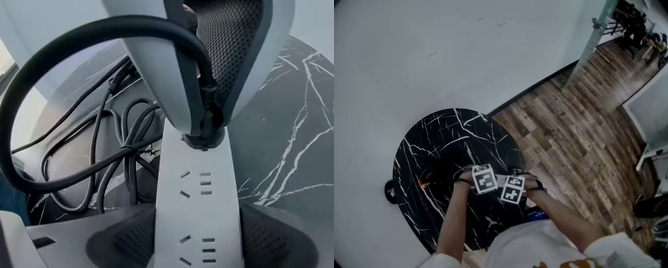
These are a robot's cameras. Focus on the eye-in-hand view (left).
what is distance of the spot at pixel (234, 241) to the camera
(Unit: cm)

Roughly 6.1 centimeters.

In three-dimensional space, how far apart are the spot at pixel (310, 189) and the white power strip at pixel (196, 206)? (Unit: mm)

Close to 115 millimeters.

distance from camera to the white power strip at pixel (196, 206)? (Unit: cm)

That's 8.2 centimeters.

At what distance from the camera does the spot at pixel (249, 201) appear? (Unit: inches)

It's about 3.6 inches away.

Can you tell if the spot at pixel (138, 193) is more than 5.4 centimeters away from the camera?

Yes.

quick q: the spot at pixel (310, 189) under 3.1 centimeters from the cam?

No.

